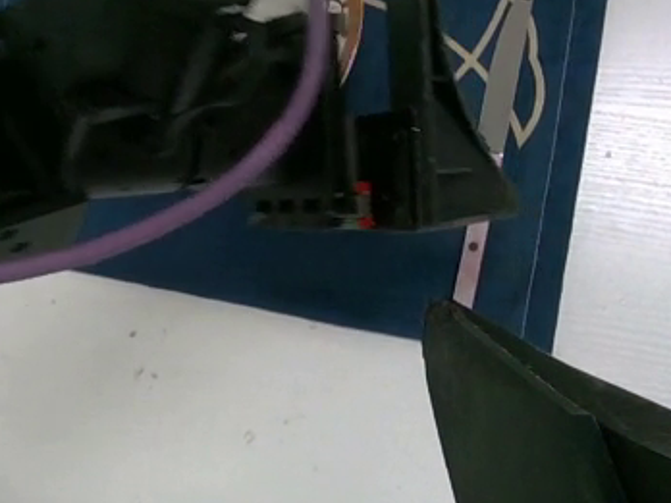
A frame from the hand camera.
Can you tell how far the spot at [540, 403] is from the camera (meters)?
approximately 0.098 m
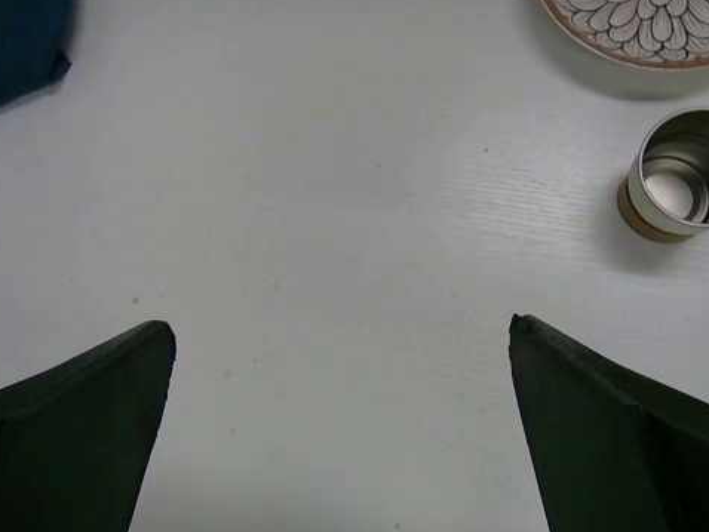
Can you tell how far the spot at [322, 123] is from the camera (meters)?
approximately 0.497 m
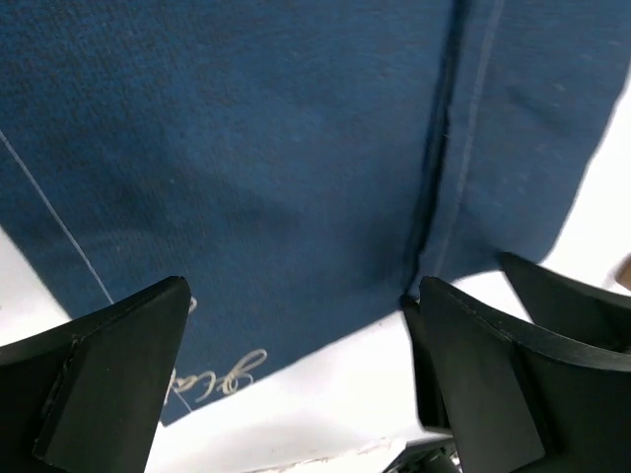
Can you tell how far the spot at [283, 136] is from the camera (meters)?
approximately 0.157 m
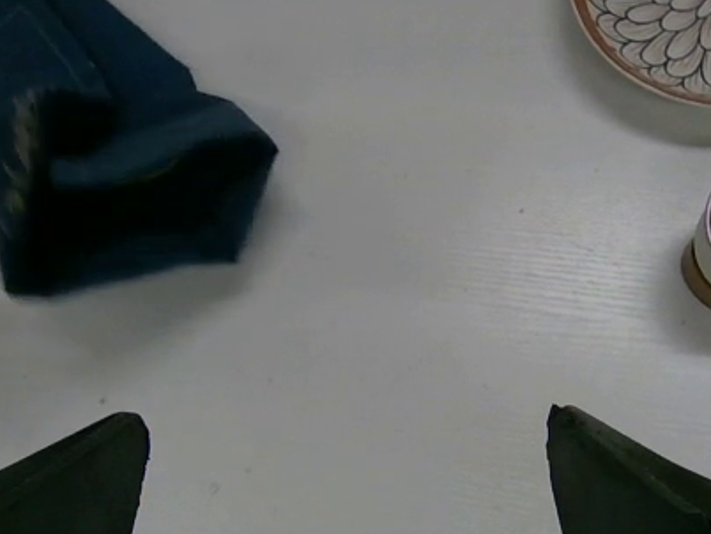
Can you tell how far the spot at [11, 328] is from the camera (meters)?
approximately 0.535 m
